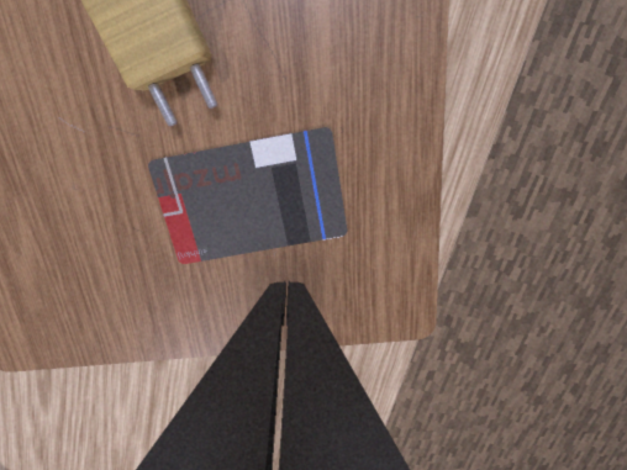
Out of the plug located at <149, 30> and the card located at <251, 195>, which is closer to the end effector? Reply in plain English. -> The nearer one: the card.
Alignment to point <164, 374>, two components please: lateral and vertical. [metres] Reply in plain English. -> Needs 0.073 metres left and 0.098 metres down to point at point <164, 374>.
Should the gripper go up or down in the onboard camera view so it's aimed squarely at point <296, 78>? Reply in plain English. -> Move the hand up.
